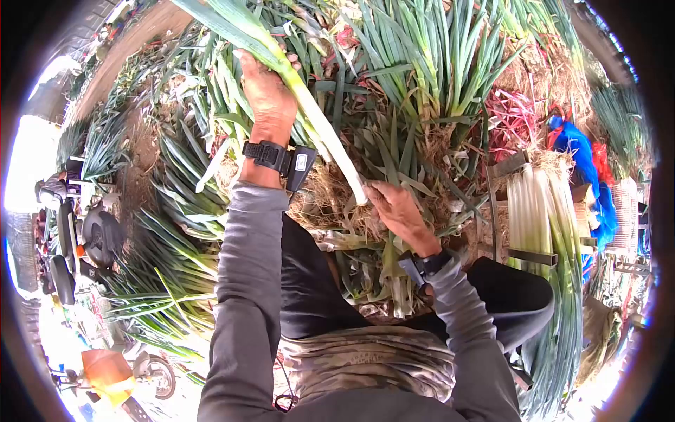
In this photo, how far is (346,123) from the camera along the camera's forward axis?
73.7 centimetres

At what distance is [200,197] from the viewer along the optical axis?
771 millimetres

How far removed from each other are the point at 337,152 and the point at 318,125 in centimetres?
6.1

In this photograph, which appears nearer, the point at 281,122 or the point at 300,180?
the point at 281,122

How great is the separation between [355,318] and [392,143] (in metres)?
0.539

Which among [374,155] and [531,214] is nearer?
[531,214]

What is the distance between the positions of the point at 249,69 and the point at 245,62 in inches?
0.69

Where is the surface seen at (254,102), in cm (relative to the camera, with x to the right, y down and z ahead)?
(-11.2, -15.9, 25.3)

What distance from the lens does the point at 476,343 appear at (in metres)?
0.252

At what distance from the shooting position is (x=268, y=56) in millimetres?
244

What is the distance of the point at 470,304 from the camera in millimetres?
297

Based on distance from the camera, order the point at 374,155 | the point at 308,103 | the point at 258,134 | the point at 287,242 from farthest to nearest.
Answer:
the point at 374,155
the point at 287,242
the point at 308,103
the point at 258,134

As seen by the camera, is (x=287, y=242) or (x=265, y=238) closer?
(x=265, y=238)

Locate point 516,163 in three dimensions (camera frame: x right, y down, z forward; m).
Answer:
(0.488, -0.147, 0.421)

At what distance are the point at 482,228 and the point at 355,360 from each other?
0.676m

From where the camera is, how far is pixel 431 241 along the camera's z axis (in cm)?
34.7

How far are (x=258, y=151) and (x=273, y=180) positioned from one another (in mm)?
48

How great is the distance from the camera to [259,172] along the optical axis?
28.2 centimetres

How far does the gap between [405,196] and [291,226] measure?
0.205 m

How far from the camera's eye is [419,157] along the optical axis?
0.668 m

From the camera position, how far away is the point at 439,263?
0.337 m

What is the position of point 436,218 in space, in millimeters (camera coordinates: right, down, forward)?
(345, 1, 684)

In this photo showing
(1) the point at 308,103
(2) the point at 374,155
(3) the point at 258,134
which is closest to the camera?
(3) the point at 258,134
